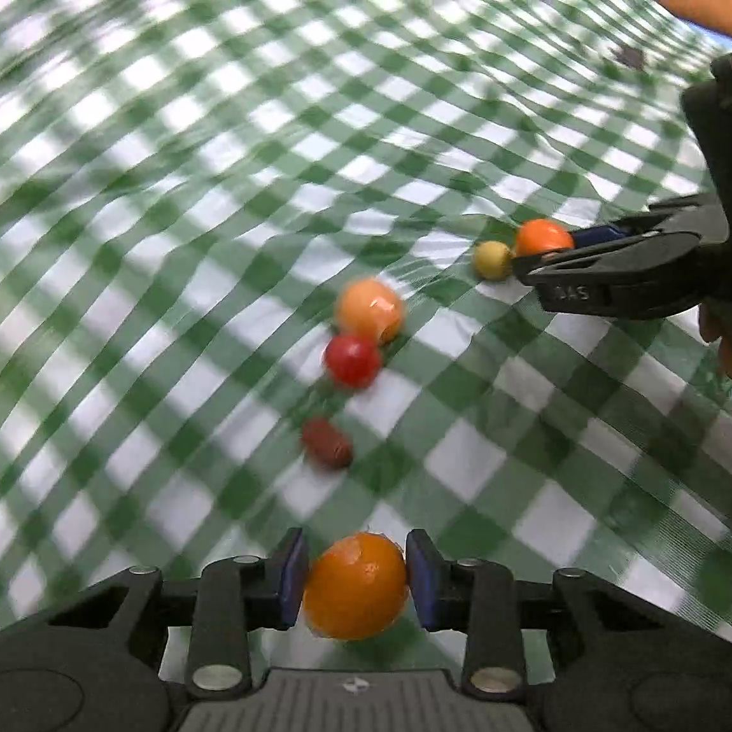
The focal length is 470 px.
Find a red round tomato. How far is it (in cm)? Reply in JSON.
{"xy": [353, 360], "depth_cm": 25.3}
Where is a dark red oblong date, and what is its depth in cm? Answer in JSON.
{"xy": [328, 444], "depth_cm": 23.9}
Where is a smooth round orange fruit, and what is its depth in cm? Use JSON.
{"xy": [355, 596], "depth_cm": 13.0}
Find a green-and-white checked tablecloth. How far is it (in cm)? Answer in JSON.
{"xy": [119, 191], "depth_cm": 33.1}
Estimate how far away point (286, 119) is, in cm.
38.2
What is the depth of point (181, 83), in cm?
33.3
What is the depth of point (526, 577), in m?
0.191
